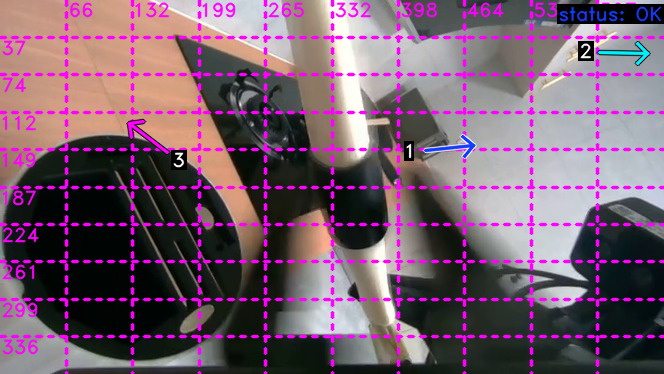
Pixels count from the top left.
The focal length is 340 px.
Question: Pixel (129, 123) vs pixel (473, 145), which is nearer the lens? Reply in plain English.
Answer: That would be pixel (129, 123).

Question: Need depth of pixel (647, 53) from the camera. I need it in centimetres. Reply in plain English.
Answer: Pixel (647, 53) sits about 167.2 cm away.

